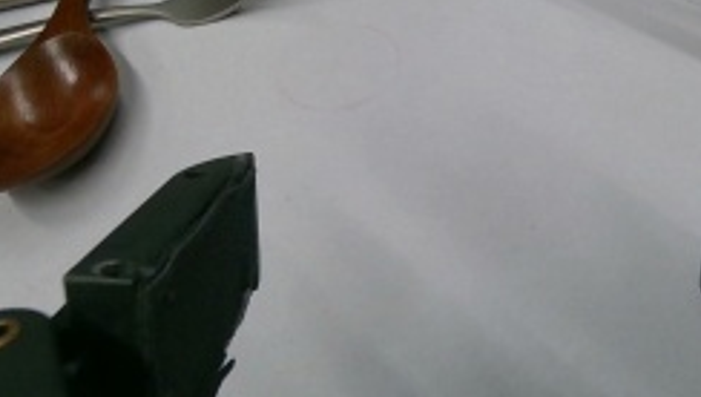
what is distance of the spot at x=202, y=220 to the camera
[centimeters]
7.5 centimeters

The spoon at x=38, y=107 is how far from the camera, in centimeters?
18.4 centimeters

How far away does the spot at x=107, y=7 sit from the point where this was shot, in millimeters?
226 millimeters

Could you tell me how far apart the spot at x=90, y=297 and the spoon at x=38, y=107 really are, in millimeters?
140 millimeters

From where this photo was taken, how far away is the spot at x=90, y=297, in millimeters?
63 millimeters

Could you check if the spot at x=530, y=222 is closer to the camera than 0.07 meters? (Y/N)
N

